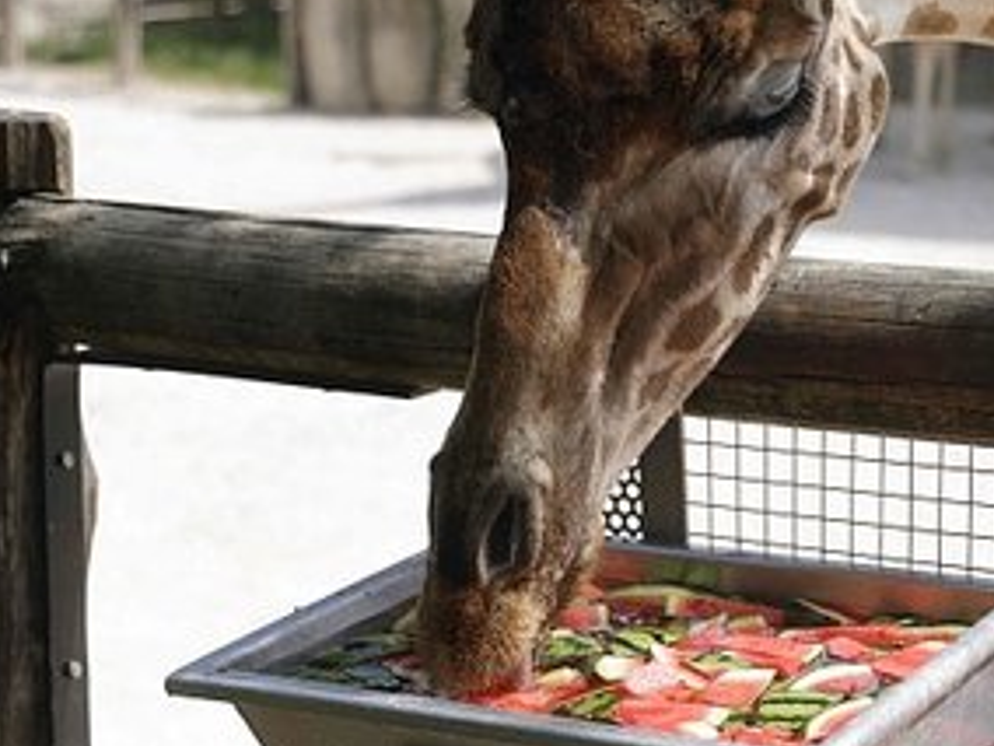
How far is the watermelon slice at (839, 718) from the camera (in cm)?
164.6
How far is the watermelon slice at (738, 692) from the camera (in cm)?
173.6
